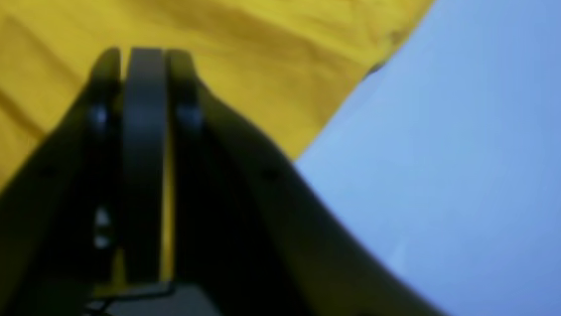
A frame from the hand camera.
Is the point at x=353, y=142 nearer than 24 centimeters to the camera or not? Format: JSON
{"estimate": true}

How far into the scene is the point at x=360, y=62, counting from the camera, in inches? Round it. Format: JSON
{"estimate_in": 7}

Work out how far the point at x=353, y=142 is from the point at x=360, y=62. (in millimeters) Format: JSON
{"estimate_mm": 27}

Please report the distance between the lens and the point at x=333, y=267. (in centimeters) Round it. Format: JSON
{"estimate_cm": 7}

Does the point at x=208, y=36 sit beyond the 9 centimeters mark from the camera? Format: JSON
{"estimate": true}

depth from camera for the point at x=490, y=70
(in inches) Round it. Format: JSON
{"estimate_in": 9}

